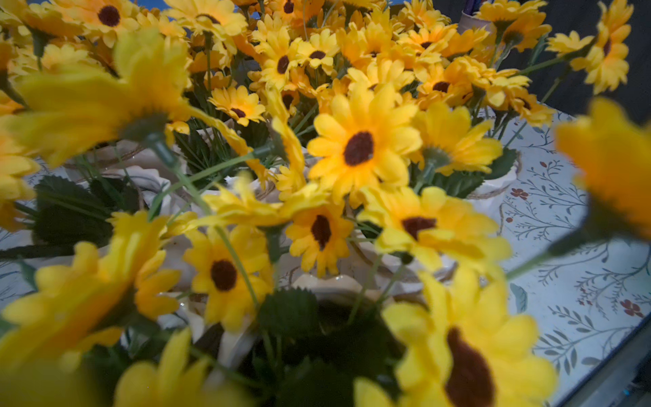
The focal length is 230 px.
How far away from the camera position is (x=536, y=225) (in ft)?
0.826

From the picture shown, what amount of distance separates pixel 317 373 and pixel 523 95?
0.185 meters

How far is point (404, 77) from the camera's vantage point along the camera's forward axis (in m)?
0.125

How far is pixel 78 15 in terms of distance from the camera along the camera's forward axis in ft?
0.448

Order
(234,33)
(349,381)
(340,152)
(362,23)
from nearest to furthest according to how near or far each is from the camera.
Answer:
1. (349,381)
2. (340,152)
3. (234,33)
4. (362,23)

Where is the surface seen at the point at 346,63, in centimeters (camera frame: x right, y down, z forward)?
(1.4, -8.8, 15.3)

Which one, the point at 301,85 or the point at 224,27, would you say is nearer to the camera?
the point at 224,27

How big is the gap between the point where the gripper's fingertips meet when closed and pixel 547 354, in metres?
0.197

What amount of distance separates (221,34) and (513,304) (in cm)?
28.3

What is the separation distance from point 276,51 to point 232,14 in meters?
0.034

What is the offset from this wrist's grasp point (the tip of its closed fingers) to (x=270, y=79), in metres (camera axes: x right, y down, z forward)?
(-0.038, -0.130, 0.062)

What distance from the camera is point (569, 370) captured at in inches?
6.63

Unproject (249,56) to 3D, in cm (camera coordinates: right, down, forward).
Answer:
(-6.0, -10.8, 17.8)

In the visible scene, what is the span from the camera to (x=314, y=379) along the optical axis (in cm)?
6.4

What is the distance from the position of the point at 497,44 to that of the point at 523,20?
1.6 cm

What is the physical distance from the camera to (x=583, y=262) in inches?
8.80

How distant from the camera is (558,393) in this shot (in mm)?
160

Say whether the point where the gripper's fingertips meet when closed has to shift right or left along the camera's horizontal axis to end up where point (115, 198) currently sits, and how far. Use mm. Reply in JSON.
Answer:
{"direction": "left", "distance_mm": 134}

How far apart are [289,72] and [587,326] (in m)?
0.302

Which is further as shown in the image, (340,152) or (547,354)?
(547,354)

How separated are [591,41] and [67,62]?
31.1 cm

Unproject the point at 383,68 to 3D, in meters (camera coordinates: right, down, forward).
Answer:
(0.033, -0.072, 0.131)

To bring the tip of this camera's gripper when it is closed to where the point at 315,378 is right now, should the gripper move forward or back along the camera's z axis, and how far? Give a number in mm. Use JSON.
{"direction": "back", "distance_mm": 31}

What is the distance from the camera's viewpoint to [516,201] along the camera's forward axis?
0.274 m

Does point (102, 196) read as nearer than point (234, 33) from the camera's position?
No

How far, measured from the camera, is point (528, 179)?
11.83 inches

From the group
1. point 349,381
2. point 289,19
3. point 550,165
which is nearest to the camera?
point 349,381
